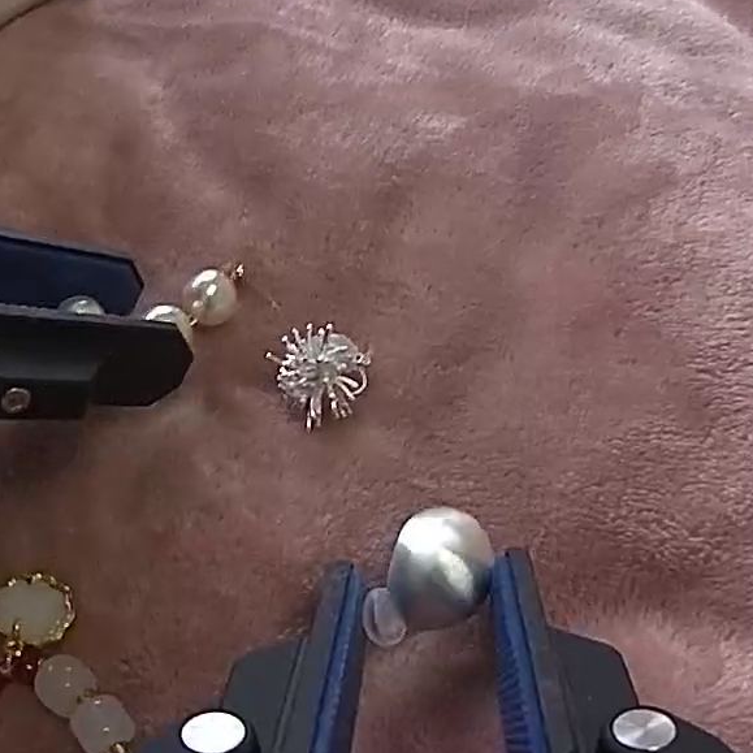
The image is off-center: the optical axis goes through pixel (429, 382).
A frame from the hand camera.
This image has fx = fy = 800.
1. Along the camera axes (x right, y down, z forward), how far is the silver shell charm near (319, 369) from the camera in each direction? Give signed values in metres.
(-0.023, -0.001, 0.159)
